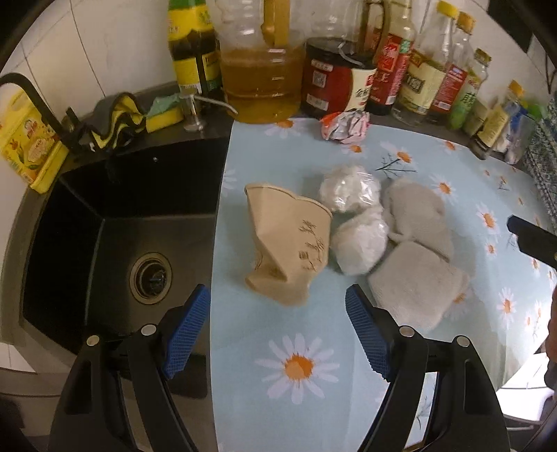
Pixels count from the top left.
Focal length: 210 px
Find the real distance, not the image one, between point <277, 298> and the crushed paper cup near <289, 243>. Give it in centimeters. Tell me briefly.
Just about 3.7 centimeters.
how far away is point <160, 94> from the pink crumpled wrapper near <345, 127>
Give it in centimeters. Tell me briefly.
Approximately 31.9 centimeters.
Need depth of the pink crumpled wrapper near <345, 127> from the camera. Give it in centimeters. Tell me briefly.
23.3 centimeters, roughly.
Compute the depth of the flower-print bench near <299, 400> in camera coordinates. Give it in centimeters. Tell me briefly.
Roughly 13.9 centimeters.
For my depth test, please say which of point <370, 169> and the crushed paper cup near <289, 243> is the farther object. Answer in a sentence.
It's point <370, 169>.
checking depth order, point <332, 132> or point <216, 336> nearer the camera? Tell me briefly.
Should be point <216, 336>.
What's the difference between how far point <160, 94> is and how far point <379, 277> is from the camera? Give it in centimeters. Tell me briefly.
By about 11.7 centimeters.
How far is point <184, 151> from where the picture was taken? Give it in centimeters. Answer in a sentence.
The depth is 27.8 centimeters.
